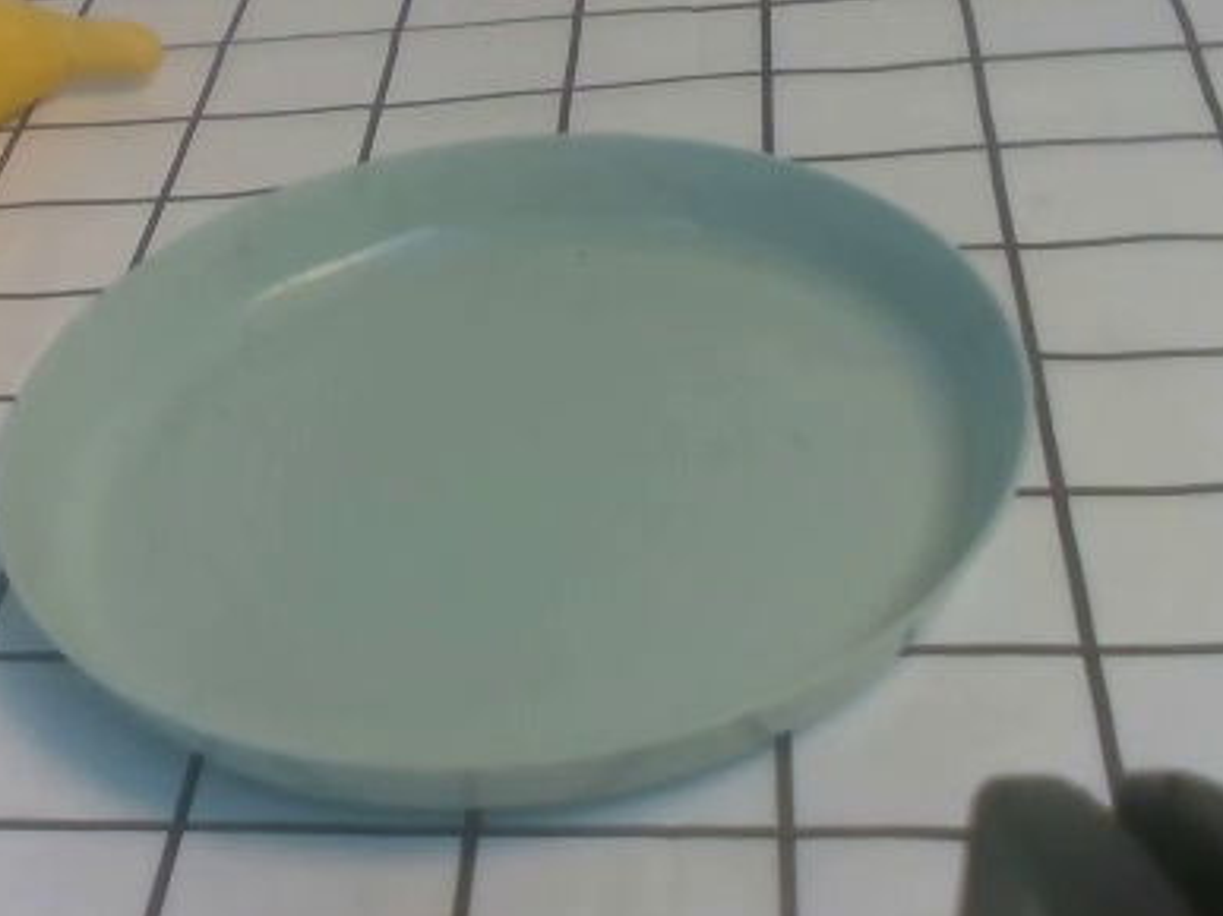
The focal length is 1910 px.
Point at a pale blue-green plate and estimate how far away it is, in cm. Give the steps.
Pixel: (519, 472)
Endpoints: (1, 546), (1024, 400)
Span in pixels = sqrt((1024 - 1)**2 + (546 - 400)**2) = 1033 px
Real span ~ 18.6 cm
Depth = focal length * real span / span in pixels = 1910 * 18.6 / 1033 = 34.4 cm
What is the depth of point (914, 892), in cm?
28.4
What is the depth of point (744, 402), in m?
0.37
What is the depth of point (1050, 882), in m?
0.10
